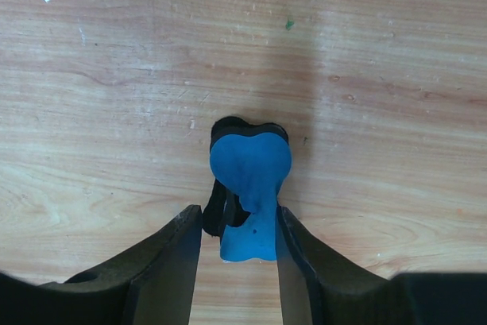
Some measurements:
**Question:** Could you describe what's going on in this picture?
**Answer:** A dark two-fingered gripper reaches in from the bottom of the view, with its tips on either side of a small blue and black object. The object rests on a light wood-grain surface that has a few small marks on it.

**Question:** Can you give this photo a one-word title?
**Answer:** Grasp

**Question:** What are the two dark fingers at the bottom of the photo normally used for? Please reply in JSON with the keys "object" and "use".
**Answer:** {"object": "gripper fingers", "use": "grasping and holding objects"}

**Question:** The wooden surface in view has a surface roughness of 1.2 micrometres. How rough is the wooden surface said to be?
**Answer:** The wooden surface has a stated roughness of 1.2 micrometres.

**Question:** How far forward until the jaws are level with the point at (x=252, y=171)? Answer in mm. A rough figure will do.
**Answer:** About 15 mm

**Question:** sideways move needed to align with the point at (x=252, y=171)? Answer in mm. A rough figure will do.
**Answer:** 6 mm to the right

